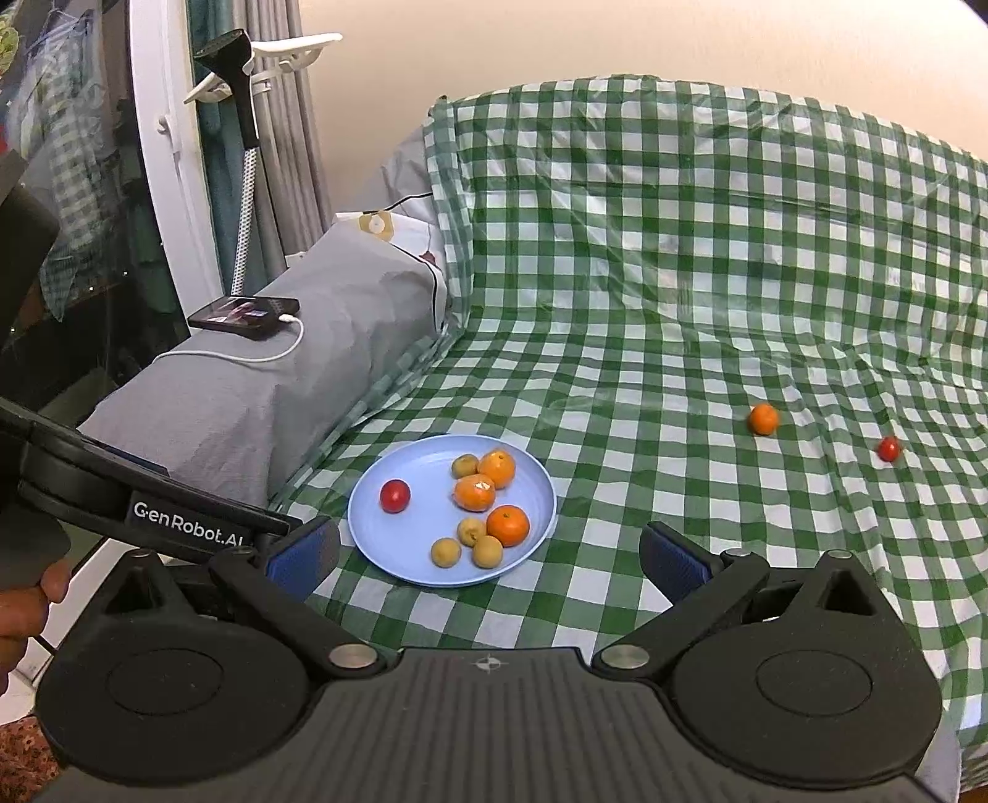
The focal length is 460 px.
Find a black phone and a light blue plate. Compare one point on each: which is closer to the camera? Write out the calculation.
Black phone: at (252, 316), depth ≈ 46.5 cm
Light blue plate: at (396, 542), depth ≈ 41.0 cm
Comparison: 41.0 < 46.5
Closer to the camera: light blue plate
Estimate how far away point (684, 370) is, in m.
0.620
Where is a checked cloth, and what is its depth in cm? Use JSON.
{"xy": [664, 257], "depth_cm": 68.5}
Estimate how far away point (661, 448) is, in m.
0.501
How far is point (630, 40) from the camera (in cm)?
63.4
